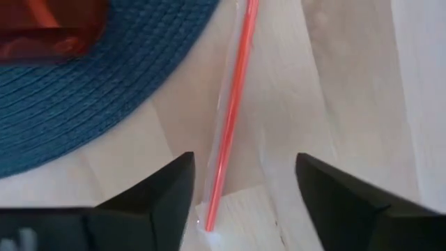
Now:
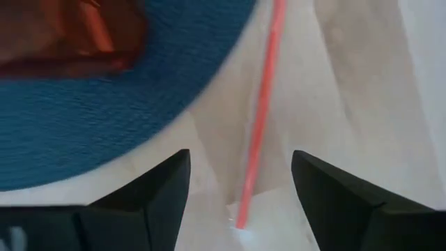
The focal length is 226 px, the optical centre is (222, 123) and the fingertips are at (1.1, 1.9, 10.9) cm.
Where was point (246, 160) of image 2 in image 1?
[217, 156]
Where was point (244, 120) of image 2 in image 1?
[215, 111]
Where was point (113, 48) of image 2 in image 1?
[60, 24]
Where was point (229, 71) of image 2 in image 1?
[198, 56]
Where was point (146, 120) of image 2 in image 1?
[98, 110]
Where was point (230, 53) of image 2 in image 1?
[200, 35]
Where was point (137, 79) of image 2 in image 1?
[90, 63]
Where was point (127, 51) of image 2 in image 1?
[79, 28]
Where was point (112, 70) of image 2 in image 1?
[62, 51]
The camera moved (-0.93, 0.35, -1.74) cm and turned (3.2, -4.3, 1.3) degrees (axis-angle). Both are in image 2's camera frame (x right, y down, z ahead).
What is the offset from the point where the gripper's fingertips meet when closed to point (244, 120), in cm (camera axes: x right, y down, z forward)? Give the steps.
Same point in image 1: (215, 111)
Lens distortion: small
With the camera's turn undone = (215, 111) rotated by (-3.2, 4.3, -1.3) degrees = (232, 124)
Parallax in x = 232 - 244 = -12 px
Pixels from centre = 232 - 222 = 10 px
Depth = (focal length * move right - pixels from centre * move ahead) / parallax = (226 * (-0.93) - 10 * (-1.74)) / (-12) = (-210.18 - (-17.4)) / (-12) = -192.78 / (-12) = 16.1 cm
Right of the camera = (x - centre x) * depth / focal length = (244 - 222) * 16.1 / 226 = 1.6 cm
Down from the camera = (y - centre y) * depth / focal length = (120 - 123) * 16.1 / 226 = -0.2 cm
From the fingertips = (right, down, depth) - fingertips = (1.6, -0.2, 16.1) - (1.1, 1.9, 10.9) = (0.5, -2.1, 5.2) cm
Between the fingers? no
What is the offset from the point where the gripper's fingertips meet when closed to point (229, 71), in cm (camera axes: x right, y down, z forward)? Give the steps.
Same point in image 1: (198, 56)
Lens distortion: small
With the camera's turn undone = (198, 56) rotated by (-3.2, 4.3, -1.3) degrees = (214, 70)
Parallax in x = 214 - 229 = -15 px
Pixels from centre = 214 - 222 = -8 px
Depth = (focal length * move right - pixels from centre * move ahead) / parallax = (226 * (-0.93) - (-8) * (-1.74)) / (-15) = (-210.18 - 13.92) / (-15) = -224.1 / (-15) = 14.9 cm
Right of the camera = (x - centre x) * depth / focal length = (229 - 222) * 14.9 / 226 = 0.5 cm
Down from the camera = (y - centre y) * depth / focal length = (71 - 123) * 14.9 / 226 = -3.4 cm
From the fingertips = (right, down, depth) - fingertips = (0.5, -3.4, 14.9) - (1.1, 1.9, 10.9) = (-0.6, -5.3, 4.0) cm
Between the fingers? no
